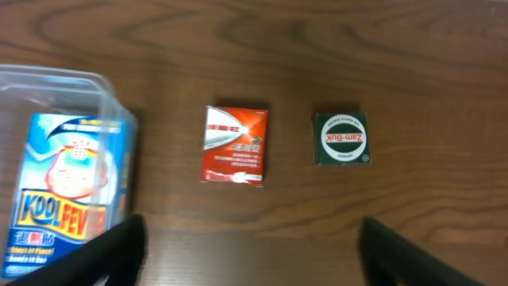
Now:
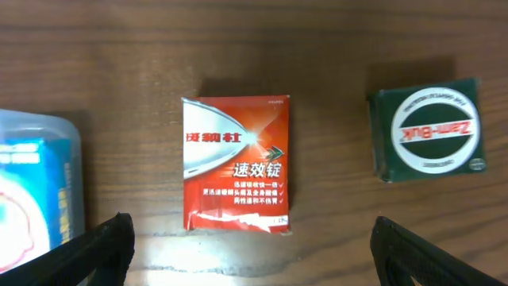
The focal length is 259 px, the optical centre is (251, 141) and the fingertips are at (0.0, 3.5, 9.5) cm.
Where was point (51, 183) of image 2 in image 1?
[123, 148]
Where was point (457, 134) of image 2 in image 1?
[355, 140]
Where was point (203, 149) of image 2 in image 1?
[218, 134]
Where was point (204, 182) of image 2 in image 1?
[216, 152]
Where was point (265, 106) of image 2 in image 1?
[254, 114]
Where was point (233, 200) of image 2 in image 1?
[231, 163]
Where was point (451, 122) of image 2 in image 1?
[352, 134]
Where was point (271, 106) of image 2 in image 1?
[257, 114]
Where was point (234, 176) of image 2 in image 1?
[233, 150]
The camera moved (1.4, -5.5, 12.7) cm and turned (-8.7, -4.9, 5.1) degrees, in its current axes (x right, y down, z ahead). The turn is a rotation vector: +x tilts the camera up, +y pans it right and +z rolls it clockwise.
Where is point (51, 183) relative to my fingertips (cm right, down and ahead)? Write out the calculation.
In image 1: (123, 148)
Lens distortion: small
Without the rotation = (123, 148) rotated by (8.7, 4.9, -5.1) degrees = (148, 119)
Shift in x = 148 - 51 = 97 px
Pixels from centre = 148 - 251 = -103 px
Depth = (focal length * move right - pixels from centre * move ahead) / shift = (259 * 1.4 - (-103) * 12.7) / 97 = (362.6 - (-1308.1)) / 97 = 1670.7 / 97 = 17.2 cm
Right of the camera ~ -13.5 cm
Down from the camera ~ 2.8 cm
Offset = (right, down, depth) - fingertips = (-13.5, 2.8, 17.2) - (0.0, 3.5, 9.5) = (-13.5, -0.7, 7.7) cm
Is that point where the fingertips would close? no
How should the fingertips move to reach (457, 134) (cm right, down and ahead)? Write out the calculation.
In image 1: (355, 140)
Lens distortion: small
Without the rotation = (355, 140) rotated by (8.7, 4.9, -5.1) degrees = (381, 89)
Shift in x = 381 - 457 = -76 px
Pixels from centre = 381 - 251 = 130 px
Depth = (focal length * move right - pixels from centre * move ahead) / shift = (259 * 1.4 - 130 * 12.7) / (-76) = (362.6 - 1651) / (-76) = -1288.4 / (-76) = 17.0 cm
Right of the camera ~ 13.7 cm
Down from the camera ~ -0.5 cm
Offset = (right, down, depth) - fingertips = (13.7, -0.5, 17.0) - (0.0, 3.5, 9.5) = (13.7, -4.0, 7.5) cm
Is that point where the fingertips would close? no
